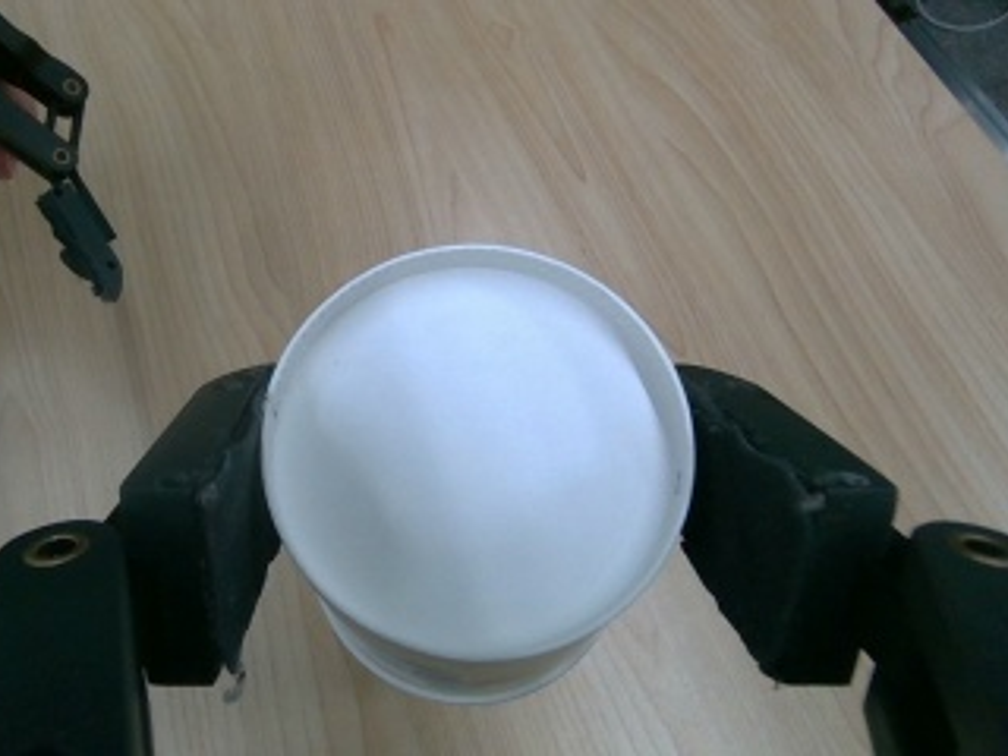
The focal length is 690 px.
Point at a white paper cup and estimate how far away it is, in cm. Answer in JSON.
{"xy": [477, 433], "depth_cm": 8.5}
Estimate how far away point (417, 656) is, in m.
0.077
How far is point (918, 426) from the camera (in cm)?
27.6
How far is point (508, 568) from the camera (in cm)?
7.8
